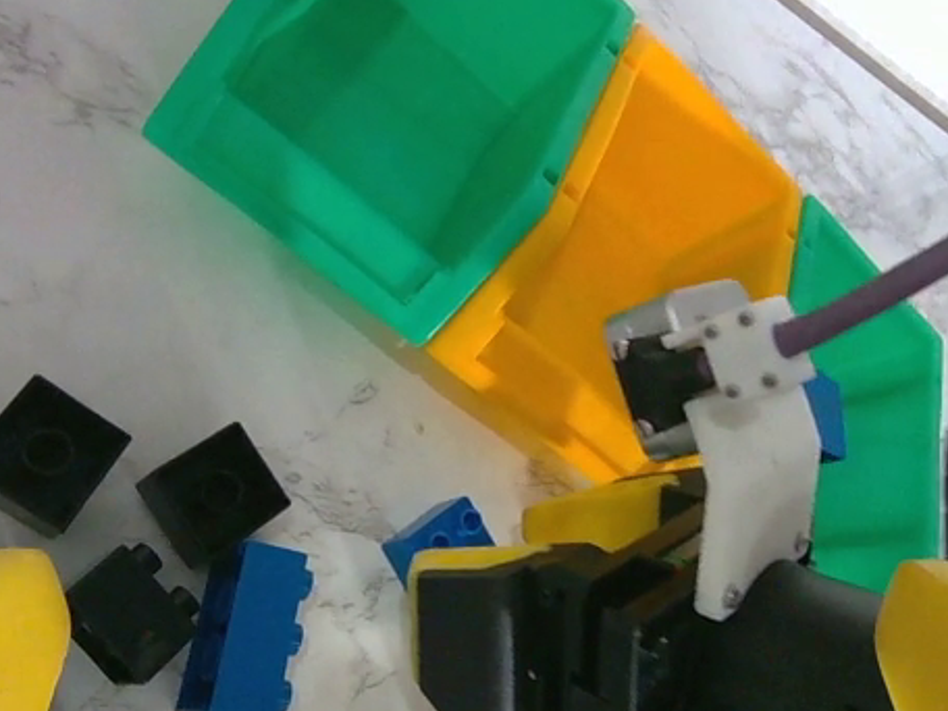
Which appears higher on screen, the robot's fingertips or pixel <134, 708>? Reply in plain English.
The robot's fingertips are higher in the picture.
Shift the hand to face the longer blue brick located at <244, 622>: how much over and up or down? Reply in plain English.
Relative to where the gripper currently aims, the longer blue brick located at <244, 622> lies 6.4 cm to the left and 10.7 cm down.
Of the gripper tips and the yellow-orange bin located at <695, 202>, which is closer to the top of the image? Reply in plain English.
The yellow-orange bin located at <695, 202> is closer to the top edge than the gripper tips.
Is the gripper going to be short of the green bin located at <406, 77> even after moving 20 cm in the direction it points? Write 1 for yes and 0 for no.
1
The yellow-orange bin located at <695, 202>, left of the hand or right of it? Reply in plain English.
The lateral correction needed for the yellow-orange bin located at <695, 202> is to the right.
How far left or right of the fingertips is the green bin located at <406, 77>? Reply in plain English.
To be in line with the green bin located at <406, 77>, the fingertips should slide 3.3 cm to the left.
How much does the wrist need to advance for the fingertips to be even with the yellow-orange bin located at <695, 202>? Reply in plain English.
The yellow-orange bin located at <695, 202> lies ahead of the gripper tips, along the gripper axis, by 33.0 cm.
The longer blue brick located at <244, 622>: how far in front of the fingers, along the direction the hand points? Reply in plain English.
The longer blue brick located at <244, 622> lies ahead of the gripper tips, along the gripper axis, by 9.0 cm.
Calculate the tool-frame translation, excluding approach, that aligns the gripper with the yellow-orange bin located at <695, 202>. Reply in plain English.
The sideways and vertical offset from the gripper's axis to the yellow-orange bin located at <695, 202> is 11.2 cm to the right and 6.9 cm down.
